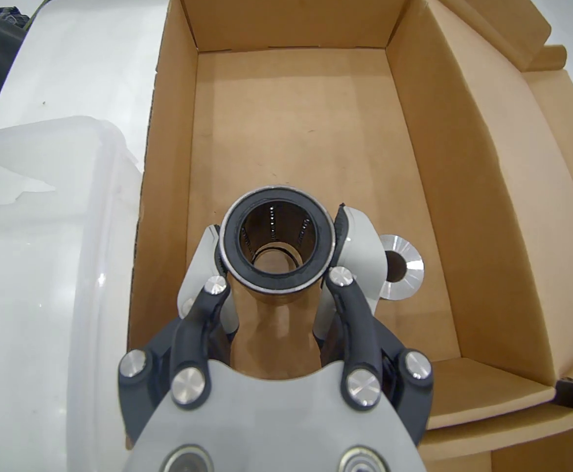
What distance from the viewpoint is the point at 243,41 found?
0.742ft

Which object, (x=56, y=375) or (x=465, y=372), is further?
(x=56, y=375)

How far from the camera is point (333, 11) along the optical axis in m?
0.203

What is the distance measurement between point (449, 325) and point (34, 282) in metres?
0.333

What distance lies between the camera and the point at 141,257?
0.121m

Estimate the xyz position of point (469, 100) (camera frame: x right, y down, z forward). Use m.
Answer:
(0.127, -0.094, 0.150)

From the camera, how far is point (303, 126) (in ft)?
0.704

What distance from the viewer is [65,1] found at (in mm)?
263

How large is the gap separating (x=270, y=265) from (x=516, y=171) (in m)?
0.180

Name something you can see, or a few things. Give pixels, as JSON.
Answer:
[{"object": "shiny silver metal ring", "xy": [404, 270]}, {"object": "clear plastic bin", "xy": [54, 270]}, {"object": "black-rimmed cylindrical metal bearing", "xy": [278, 196]}]

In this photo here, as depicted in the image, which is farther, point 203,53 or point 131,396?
point 203,53

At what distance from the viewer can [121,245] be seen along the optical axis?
112 millimetres

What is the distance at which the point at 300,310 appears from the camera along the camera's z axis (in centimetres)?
17.7

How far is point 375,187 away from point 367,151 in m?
0.036

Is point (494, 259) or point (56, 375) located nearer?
point (494, 259)

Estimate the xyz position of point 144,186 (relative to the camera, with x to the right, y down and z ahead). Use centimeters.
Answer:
(-7.9, -2.7, 12.6)

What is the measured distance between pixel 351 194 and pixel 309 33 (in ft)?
0.575

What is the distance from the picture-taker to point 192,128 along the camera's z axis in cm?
20.9
